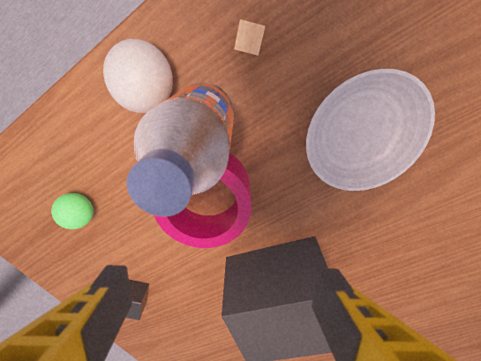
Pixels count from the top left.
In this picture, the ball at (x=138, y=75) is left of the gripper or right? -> The side of the gripper that the ball at (x=138, y=75) is on is the left.
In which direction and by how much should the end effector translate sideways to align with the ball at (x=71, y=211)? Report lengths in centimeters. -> To line the gripper up with the ball at (x=71, y=211), it needs to move 17.0 cm left.
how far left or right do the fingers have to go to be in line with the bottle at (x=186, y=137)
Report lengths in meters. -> The arm's lateral step to align the jaws with the bottle at (x=186, y=137) is 0.019 m left.
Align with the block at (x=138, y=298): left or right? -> Relative to the gripper, the block at (x=138, y=298) is on the left.
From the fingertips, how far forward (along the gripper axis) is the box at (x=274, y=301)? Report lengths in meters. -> The forward distance from the fingertips along the gripper's axis to the box at (x=274, y=301) is 0.134 m.
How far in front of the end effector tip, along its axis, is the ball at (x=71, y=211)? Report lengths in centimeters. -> Counting only the direction the gripper points, the ball at (x=71, y=211) is ahead of the jaw tips by 18.6 cm.
